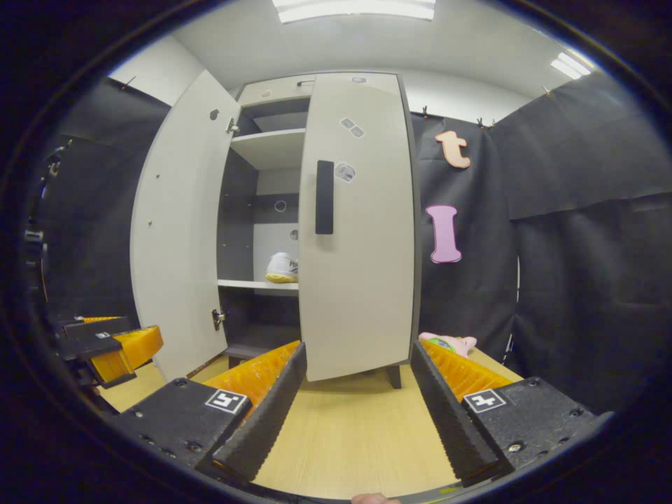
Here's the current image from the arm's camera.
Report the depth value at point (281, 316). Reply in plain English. Point (281, 316) lies at roughly 751 mm from the camera.
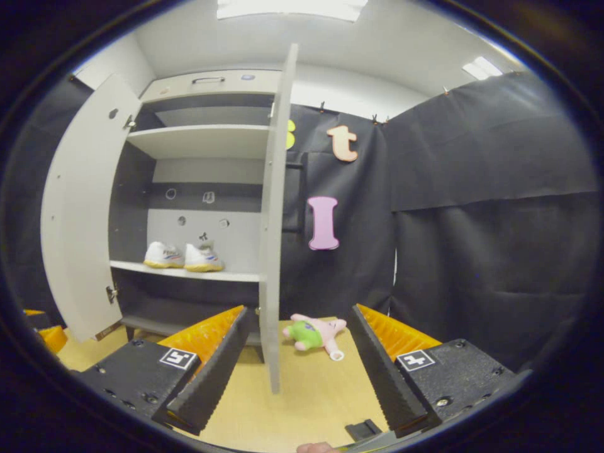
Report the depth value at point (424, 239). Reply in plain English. Point (424, 239) lies at roughly 871 mm from the camera.
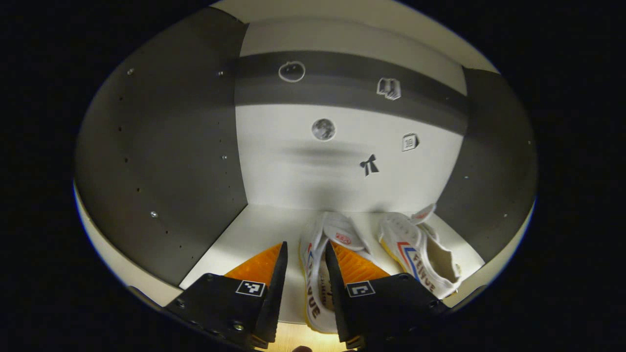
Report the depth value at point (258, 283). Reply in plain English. Point (258, 283) lies at roughly 61 mm from the camera.
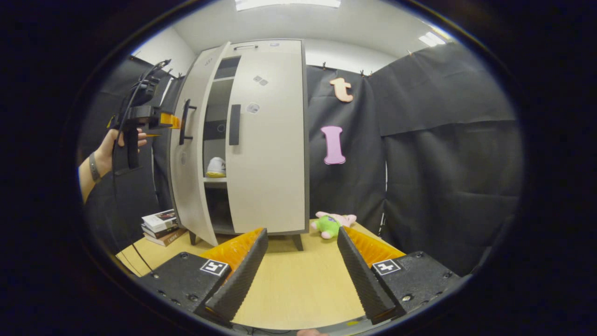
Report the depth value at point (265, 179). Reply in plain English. Point (265, 179) lies at roughly 451 mm from the camera.
